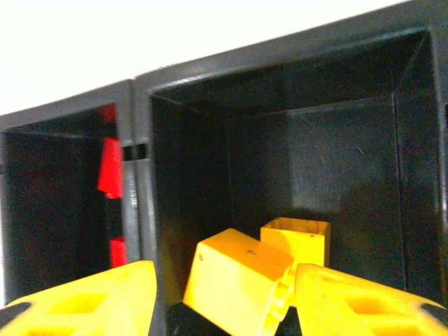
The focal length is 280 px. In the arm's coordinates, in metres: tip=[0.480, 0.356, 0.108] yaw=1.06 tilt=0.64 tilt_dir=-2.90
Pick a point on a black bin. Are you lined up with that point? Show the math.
Black bin: at (316, 124)
Where the gripper would land, going straight down: (259, 252)
Offset right in the picture ≈ 0.017 m
Offset up in the picture ≈ 0.064 m
Picture right, in the arm's axes = (cos(yaw), sin(yaw)) = (cos(1.06), sin(1.06)) = (0.489, 0.872)
Picture up, in the arm's axes = (-sin(yaw), cos(yaw)) = (-0.872, 0.489)
Move = offset right * picture right + offset up * picture up = 0.017 * (0.489, 0.872) + 0.064 * (-0.872, 0.489) = (-0.047, 0.046) m
New position = tip + move = (0.480, 0.356) + (-0.047, 0.046) = (0.433, 0.402) m
Distance to move = sqrt((-0.047)^2 + 0.046^2) = 0.066 m
Lined up (within 0.02 m)? 0.066 >= 0.02, so no
